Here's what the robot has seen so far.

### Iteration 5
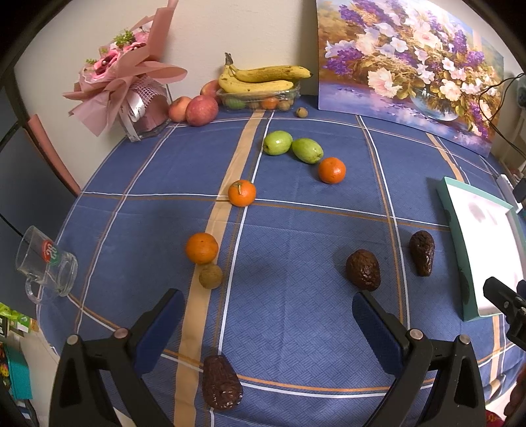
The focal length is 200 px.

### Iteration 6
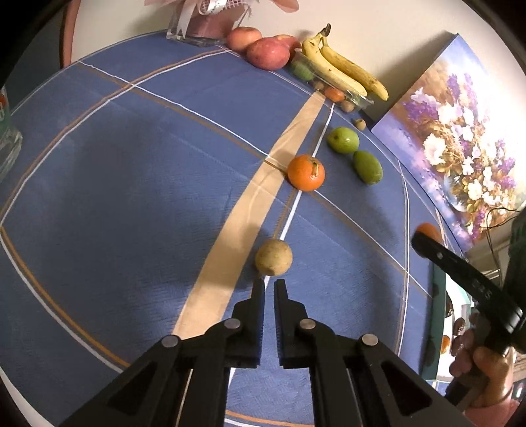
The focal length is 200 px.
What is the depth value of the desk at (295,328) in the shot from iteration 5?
18.2 centimeters
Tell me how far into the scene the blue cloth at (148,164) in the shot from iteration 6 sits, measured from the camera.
13.6 centimeters
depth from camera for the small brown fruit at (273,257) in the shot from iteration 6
13.1 centimeters
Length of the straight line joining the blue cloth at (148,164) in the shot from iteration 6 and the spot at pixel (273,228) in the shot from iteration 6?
11.7 centimeters
